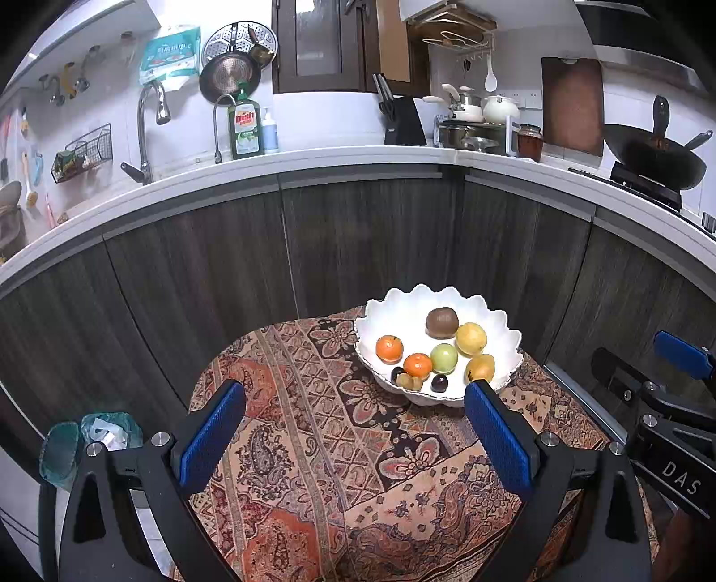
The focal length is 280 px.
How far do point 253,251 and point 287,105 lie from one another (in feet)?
2.29

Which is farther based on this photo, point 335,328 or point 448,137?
point 448,137

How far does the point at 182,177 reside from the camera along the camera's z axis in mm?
386

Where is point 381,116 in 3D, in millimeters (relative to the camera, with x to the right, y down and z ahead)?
(110, -793, 964)

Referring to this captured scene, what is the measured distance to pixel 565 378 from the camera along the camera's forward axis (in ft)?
1.48

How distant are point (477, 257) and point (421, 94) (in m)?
0.99

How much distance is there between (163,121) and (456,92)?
1.05 meters

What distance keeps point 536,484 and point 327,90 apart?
122.4 cm

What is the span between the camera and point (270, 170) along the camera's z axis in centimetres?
44.9

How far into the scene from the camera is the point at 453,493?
0.26 metres

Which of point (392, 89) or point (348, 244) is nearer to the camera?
point (348, 244)

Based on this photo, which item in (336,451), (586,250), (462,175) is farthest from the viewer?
(462,175)

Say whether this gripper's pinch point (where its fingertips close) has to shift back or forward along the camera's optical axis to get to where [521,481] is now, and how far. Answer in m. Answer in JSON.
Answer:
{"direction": "back", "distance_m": 0.075}

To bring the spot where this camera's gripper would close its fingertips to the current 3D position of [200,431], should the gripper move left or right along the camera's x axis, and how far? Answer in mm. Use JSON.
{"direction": "left", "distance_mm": 49}

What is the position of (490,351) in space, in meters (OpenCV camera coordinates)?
(0.240, 0.084, 0.441)

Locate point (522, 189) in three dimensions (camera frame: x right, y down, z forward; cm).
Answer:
(33.8, -23.3, 44.8)

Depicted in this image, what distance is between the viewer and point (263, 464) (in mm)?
301

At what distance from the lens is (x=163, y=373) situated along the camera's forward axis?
576mm

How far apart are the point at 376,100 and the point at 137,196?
992 mm

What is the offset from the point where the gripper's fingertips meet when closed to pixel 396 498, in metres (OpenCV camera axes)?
(0.050, 0.195, 0.135)

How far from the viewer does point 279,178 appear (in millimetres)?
479

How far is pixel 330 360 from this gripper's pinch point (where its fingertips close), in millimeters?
349

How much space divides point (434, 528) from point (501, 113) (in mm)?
1193

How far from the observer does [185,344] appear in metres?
0.57

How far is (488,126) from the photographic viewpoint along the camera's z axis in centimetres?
80.8

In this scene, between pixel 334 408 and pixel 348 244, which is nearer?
pixel 334 408

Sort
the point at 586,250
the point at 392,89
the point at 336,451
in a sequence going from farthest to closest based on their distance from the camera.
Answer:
1. the point at 392,89
2. the point at 586,250
3. the point at 336,451
